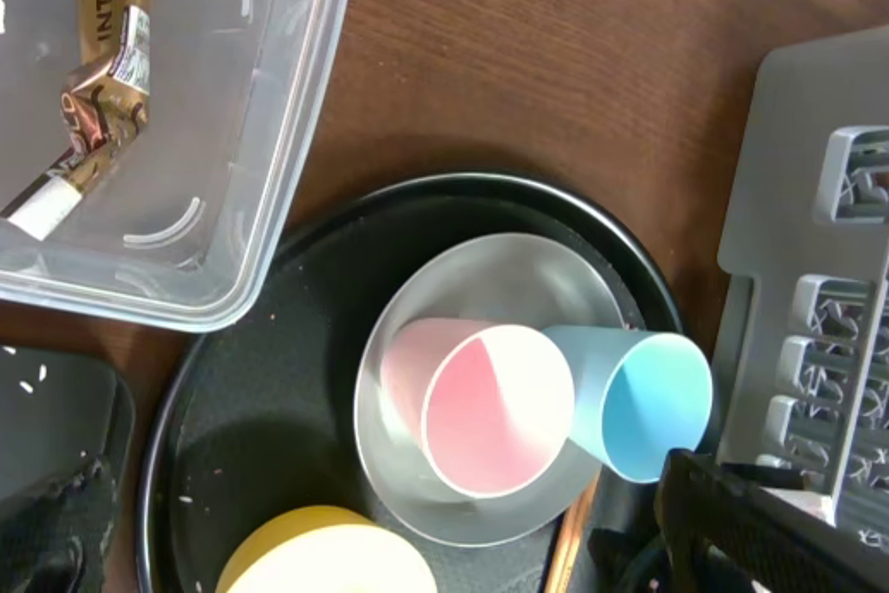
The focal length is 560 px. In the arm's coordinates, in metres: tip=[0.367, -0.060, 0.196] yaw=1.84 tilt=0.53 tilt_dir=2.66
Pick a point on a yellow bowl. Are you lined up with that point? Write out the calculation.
Yellow bowl: pixel (318, 550)
Going straight down, the gripper lands at: (241, 319)
Gap right in the image ~ 0.030 m
Gap up in the image ~ -0.106 m
Image right, in the arm's axes = (cos(yaw), sin(yaw)) = (cos(1.84), sin(1.84)) = (-0.266, 0.964)
Image up, in the arm's axes = (-sin(yaw), cos(yaw)) = (-0.964, -0.266)
Move = gap right * image right + gap up * image up = 0.030 * (-0.266, 0.964) + (-0.106) * (-0.964, -0.266) = (0.094, 0.057) m
Goal = tip + move = (0.367, -0.060) + (0.094, 0.057) = (0.461, -0.003) m
Distance to move = sqrt(0.094**2 + 0.057**2) = 0.110 m
Lined up (within 0.02 m)? 0.110 >= 0.02, so no
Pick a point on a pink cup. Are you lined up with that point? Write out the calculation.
Pink cup: pixel (499, 427)
Going straight down, the gripper lands at: (241, 319)
Gap right in the image ~ 0.107 m
Gap up in the image ~ -0.044 m
Image right, in the arm's axes = (cos(yaw), sin(yaw)) = (cos(1.84), sin(1.84)) = (-0.266, 0.964)
Image up, in the arm's axes = (-sin(yaw), cos(yaw)) = (-0.964, -0.266)
Move = gap right * image right + gap up * image up = 0.107 * (-0.266, 0.964) + (-0.044) * (-0.964, -0.266) = (0.014, 0.115) m
Goal = tip + move = (0.367, -0.060) + (0.014, 0.115) = (0.381, 0.055) m
Distance to move = sqrt(0.014**2 + 0.115**2) = 0.116 m
Lined up (within 0.02 m)? 0.116 >= 0.02, so no
